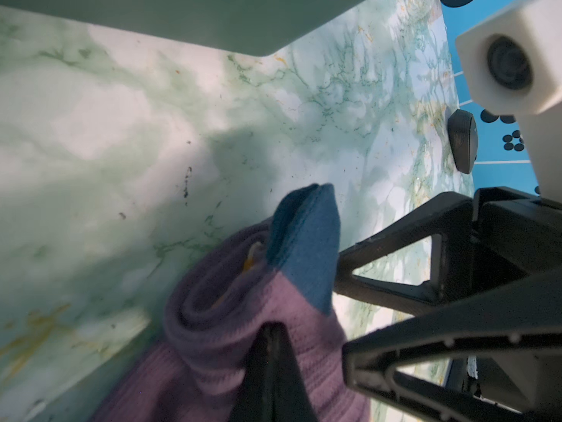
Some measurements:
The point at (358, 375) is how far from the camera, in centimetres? I'd say 9.0 cm.
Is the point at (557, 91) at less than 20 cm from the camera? yep
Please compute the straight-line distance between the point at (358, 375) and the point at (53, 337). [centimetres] Estimated: 9.3 cm.
